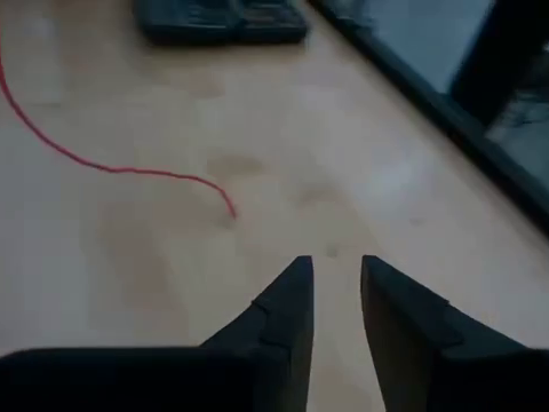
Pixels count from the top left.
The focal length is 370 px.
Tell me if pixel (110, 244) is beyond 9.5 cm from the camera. Yes
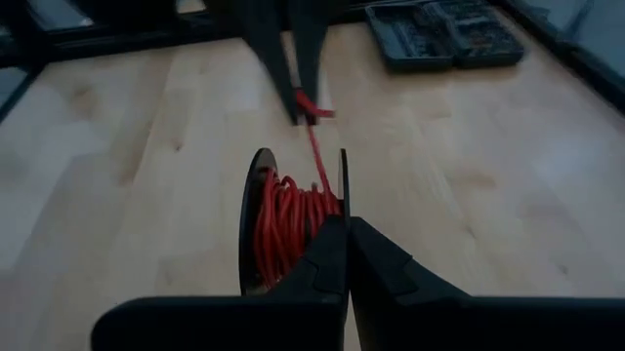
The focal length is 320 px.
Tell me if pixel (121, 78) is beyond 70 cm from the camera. No
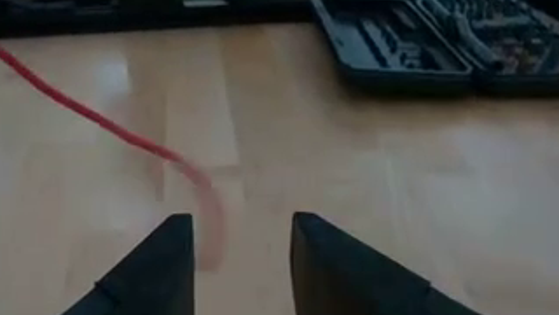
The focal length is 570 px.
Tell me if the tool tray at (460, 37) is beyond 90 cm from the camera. No
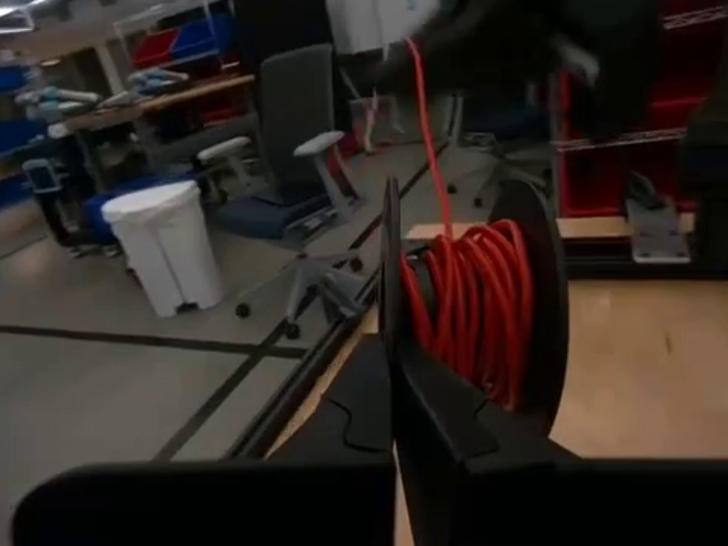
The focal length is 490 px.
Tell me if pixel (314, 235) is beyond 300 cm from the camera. No
